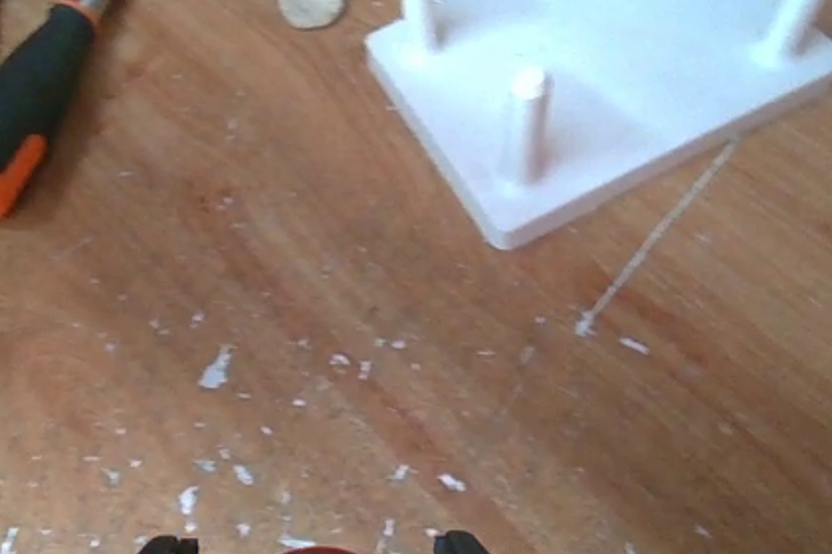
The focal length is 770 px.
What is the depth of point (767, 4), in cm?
31.8
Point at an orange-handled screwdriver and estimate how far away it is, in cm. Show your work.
Pixel: (6, 131)
Edge pixels: (15, 51), (75, 86)
Apparent span = √((75 - 15)² + (86 - 51)²) = 69 px
Actual span ≈ 3.1 cm
Distance from the camera = focal length × actual span / apparent span = 770 × 3.1 / 69 = 34.6 cm
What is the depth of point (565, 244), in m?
0.305
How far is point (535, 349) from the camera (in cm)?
28.9
